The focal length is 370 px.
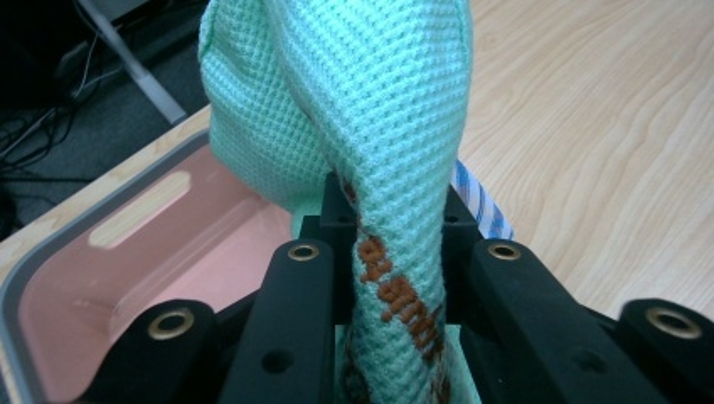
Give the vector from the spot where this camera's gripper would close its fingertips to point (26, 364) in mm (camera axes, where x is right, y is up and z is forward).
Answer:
(-199, -91, 97)

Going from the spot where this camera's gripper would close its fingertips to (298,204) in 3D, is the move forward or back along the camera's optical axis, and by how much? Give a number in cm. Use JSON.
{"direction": "forward", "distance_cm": 2.4}

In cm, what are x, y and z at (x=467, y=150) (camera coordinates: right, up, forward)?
(10.6, 5.0, 35.1)

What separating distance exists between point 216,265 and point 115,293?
0.261ft

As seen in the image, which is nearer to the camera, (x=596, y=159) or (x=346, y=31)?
(x=346, y=31)

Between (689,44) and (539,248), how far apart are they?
315mm

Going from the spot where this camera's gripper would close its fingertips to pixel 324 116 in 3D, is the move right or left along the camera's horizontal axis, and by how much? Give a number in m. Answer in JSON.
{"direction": "left", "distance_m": 0.017}

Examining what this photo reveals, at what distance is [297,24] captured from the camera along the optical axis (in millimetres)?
81

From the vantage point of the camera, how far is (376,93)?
7.6cm

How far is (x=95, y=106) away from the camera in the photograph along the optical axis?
1511 millimetres

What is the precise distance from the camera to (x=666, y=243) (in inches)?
11.08

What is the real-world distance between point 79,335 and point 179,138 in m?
0.217

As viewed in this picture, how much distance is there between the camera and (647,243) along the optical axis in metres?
0.283

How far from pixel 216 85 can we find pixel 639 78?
43.5 cm

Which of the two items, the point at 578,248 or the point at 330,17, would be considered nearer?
the point at 330,17

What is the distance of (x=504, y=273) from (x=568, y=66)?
0.418 metres

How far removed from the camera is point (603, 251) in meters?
0.284

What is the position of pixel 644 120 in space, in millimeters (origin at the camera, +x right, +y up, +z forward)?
(276, 79, 348)

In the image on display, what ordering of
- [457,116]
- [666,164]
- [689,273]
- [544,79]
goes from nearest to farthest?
[457,116]
[689,273]
[666,164]
[544,79]

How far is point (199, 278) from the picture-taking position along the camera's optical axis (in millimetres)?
308

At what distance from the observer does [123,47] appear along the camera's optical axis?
60.69 inches

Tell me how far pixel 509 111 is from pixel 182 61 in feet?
5.196

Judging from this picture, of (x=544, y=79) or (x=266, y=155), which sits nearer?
(x=266, y=155)

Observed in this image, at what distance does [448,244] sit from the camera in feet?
0.272

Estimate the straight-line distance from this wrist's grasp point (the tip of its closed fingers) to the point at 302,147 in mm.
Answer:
34

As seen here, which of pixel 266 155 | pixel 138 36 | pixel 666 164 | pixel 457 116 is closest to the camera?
pixel 457 116

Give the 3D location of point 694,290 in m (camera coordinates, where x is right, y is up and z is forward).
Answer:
(0.243, -0.063, 0.261)
